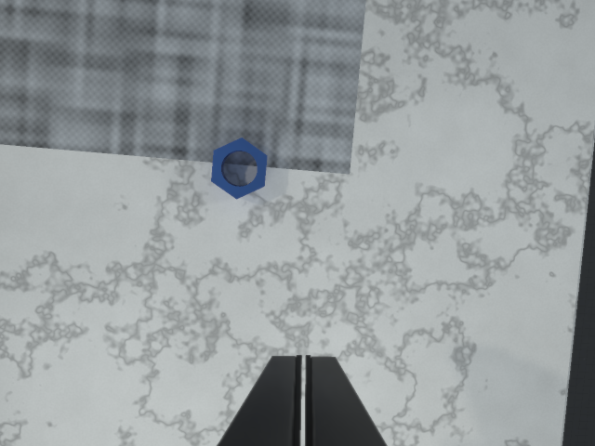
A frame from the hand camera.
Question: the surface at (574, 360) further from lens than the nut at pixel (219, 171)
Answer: yes

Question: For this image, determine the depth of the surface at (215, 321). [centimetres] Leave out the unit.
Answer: 21.0

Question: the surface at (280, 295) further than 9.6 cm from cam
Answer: yes

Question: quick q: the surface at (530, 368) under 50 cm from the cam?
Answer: yes

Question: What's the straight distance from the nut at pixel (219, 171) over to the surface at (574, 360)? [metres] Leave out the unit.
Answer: 0.928

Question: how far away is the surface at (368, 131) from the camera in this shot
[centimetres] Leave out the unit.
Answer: 20.6

